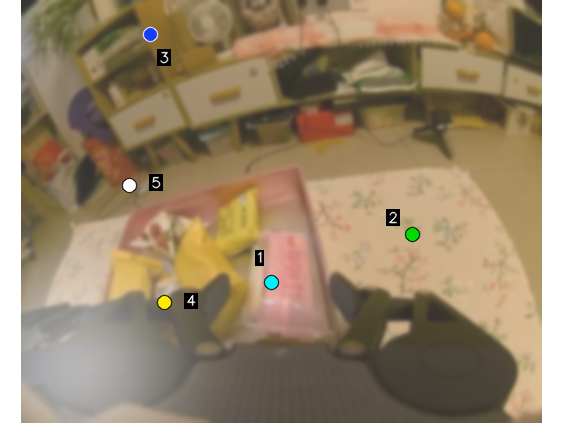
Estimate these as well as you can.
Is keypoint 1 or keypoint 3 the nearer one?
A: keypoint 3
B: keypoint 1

B

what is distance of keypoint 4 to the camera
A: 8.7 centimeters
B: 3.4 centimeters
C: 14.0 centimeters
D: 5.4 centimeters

A

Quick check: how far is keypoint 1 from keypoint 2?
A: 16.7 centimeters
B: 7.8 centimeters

A

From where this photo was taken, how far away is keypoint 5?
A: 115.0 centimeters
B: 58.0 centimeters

A

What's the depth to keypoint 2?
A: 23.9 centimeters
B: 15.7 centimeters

A

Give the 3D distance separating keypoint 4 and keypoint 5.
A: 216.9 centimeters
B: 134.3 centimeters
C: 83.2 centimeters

B

